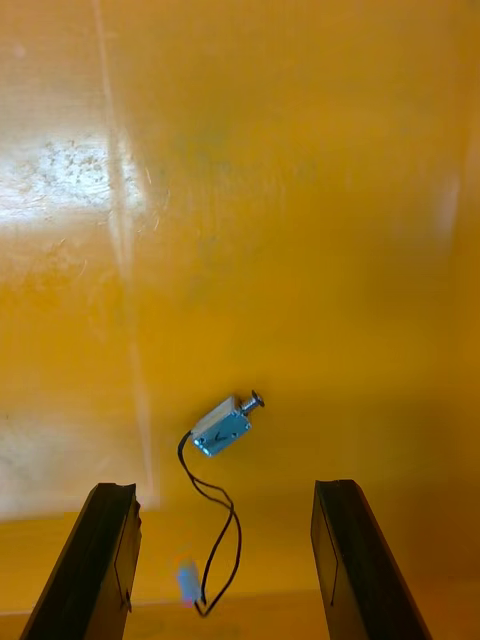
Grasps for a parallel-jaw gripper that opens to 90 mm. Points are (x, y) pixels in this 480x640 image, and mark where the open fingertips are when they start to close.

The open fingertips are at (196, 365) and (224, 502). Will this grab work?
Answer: No

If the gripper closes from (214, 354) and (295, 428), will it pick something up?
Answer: No

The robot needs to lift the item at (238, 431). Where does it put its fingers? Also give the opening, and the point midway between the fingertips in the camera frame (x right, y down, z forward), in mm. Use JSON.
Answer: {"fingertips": [[190, 394], [251, 454]], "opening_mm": 34, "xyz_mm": [-3, 43, 147]}

